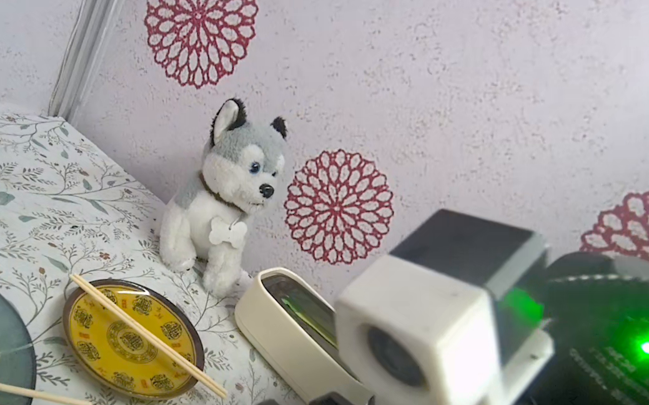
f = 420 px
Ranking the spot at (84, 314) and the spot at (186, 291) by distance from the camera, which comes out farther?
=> spot at (186, 291)
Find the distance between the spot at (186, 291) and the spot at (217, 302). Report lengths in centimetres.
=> 4.6
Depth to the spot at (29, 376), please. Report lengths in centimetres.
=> 26.5
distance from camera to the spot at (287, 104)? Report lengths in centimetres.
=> 69.1
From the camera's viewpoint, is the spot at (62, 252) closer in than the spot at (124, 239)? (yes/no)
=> yes
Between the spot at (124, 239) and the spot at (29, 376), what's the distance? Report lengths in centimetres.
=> 29.0
